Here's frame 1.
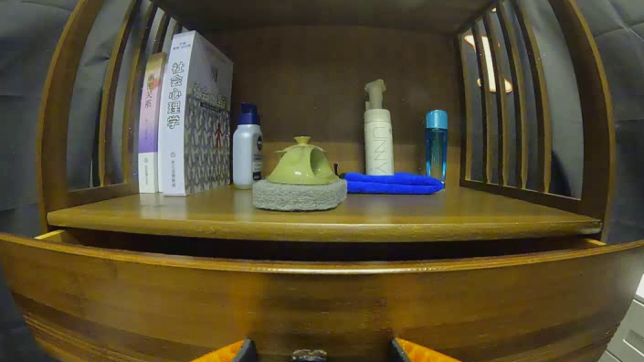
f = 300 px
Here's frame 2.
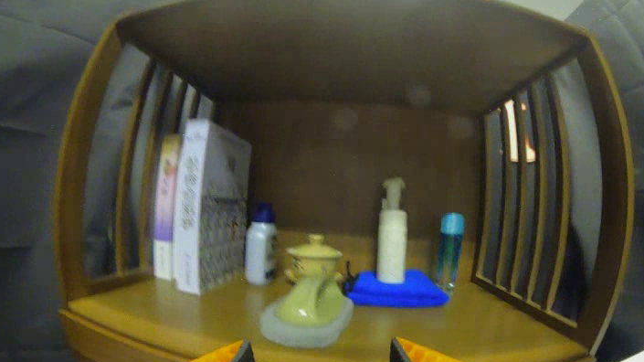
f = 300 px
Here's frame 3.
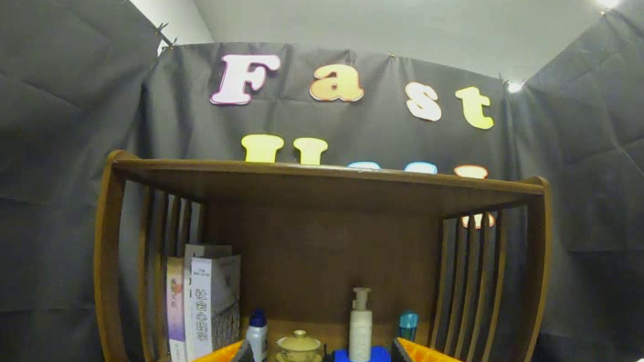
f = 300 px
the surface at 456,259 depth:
51.3 centimeters.
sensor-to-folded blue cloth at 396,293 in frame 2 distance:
34.8 centimeters.
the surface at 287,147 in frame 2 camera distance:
55.1 centimeters.
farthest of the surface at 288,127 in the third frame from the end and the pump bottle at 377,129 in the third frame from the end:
The surface at 288,127 in the third frame from the end.
